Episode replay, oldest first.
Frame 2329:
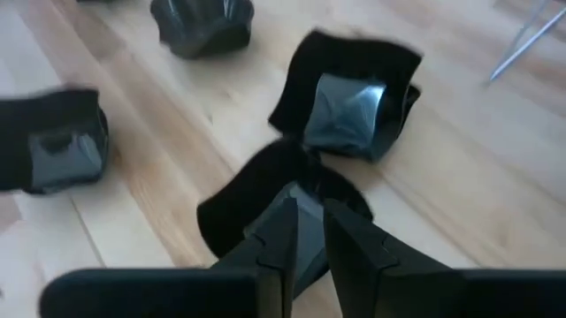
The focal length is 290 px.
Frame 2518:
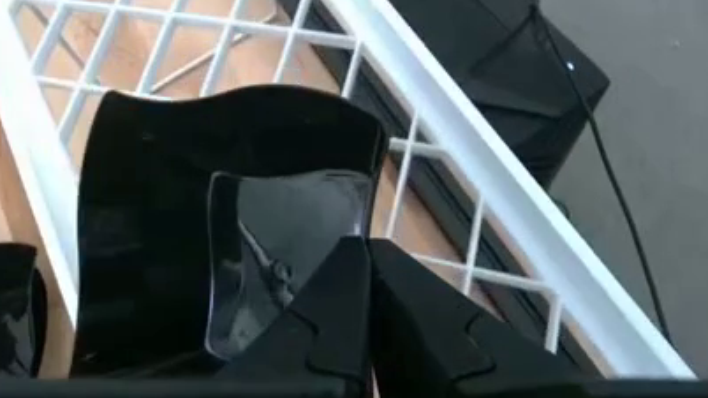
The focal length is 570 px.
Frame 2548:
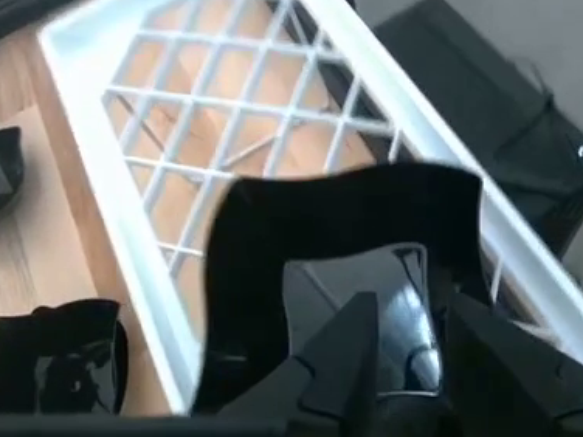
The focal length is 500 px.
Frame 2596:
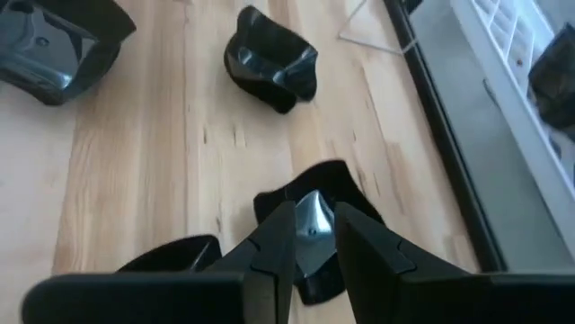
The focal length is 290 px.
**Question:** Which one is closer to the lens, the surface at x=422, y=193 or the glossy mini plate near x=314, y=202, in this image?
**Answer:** the glossy mini plate near x=314, y=202

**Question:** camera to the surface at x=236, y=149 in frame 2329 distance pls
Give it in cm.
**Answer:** 24.9 centimetres

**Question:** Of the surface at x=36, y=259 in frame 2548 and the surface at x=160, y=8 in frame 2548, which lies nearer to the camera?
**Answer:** the surface at x=160, y=8 in frame 2548

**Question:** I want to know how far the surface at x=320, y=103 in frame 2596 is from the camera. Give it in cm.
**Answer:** 33.4 centimetres

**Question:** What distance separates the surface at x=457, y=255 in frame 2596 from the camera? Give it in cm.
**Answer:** 33.4 centimetres

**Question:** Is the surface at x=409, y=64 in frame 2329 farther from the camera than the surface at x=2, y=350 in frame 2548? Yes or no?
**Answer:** no

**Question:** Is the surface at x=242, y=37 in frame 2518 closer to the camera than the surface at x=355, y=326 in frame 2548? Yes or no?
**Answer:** no

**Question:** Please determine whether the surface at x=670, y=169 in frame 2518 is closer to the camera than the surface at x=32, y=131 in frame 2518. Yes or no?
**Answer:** no

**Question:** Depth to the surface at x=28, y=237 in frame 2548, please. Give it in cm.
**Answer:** 43.2 centimetres

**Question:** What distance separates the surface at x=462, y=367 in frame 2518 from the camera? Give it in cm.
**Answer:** 6.3 centimetres

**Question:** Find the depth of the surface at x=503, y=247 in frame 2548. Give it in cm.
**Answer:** 16.9 centimetres

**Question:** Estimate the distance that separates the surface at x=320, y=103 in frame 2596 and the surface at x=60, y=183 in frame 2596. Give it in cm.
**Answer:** 24.9 centimetres

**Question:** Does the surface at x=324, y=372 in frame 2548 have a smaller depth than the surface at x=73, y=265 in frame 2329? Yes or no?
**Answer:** yes

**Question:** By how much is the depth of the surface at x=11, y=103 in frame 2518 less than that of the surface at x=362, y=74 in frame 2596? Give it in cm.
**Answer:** 19.2 centimetres

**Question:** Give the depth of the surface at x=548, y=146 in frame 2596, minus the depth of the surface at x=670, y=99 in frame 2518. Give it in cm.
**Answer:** -105.6 centimetres

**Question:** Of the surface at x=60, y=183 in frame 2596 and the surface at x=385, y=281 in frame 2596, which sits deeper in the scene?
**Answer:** the surface at x=60, y=183 in frame 2596

